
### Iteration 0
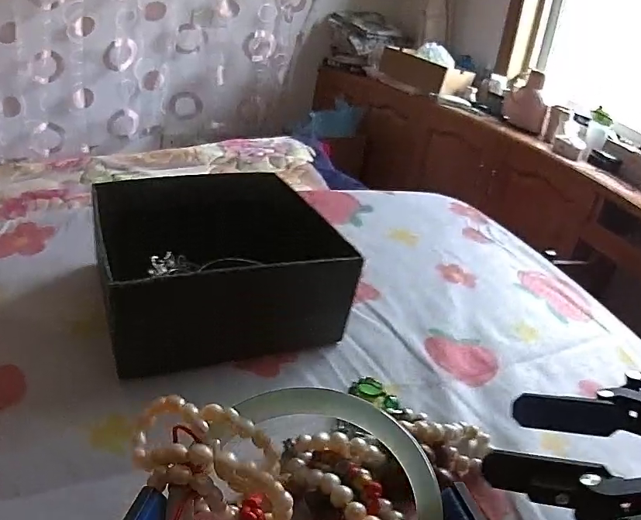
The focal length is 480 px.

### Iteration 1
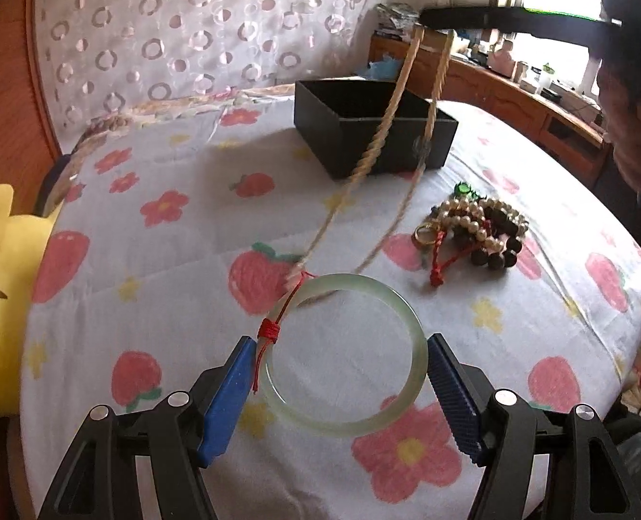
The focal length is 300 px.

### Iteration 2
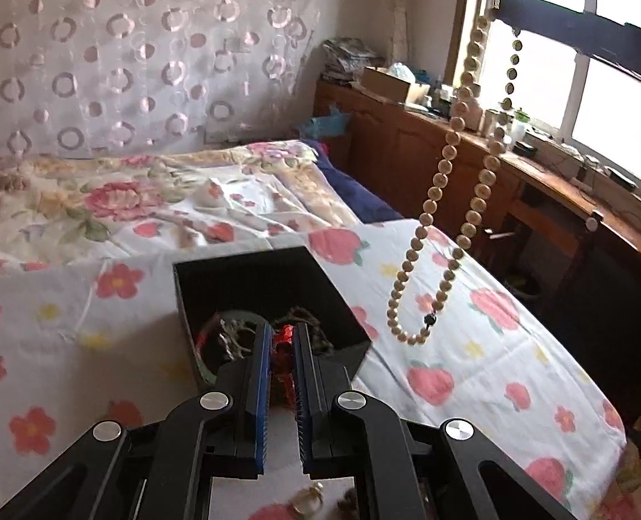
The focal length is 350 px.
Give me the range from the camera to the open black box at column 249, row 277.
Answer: 0.319 m
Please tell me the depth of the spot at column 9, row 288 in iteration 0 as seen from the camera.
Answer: 0.266 m
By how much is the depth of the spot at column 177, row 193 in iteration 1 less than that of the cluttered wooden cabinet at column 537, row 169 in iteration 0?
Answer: 1.151 m
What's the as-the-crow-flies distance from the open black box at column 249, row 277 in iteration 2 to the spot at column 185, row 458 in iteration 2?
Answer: 0.267 m
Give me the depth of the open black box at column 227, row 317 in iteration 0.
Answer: 0.223 m
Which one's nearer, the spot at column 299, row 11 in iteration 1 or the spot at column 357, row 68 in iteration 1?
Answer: the spot at column 299, row 11 in iteration 1
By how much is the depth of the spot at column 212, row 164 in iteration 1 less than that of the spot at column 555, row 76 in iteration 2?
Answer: 1.043 m
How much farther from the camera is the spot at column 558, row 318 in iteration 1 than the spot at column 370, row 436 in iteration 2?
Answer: 0.097 m
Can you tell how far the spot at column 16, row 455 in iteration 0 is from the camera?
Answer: 0.163 m
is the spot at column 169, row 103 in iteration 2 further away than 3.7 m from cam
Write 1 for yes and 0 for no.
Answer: 0
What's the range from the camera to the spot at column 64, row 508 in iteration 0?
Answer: 0.148 m
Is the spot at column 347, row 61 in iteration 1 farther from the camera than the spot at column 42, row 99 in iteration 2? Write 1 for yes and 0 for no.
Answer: 1
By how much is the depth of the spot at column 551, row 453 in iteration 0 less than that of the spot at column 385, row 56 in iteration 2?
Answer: 1.743 m
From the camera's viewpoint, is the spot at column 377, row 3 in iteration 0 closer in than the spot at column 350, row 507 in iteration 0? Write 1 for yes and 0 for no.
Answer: 0
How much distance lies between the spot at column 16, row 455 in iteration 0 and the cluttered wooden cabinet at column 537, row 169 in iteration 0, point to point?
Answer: 1.515 m
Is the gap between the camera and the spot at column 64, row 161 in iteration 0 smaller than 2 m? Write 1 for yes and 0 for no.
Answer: 1
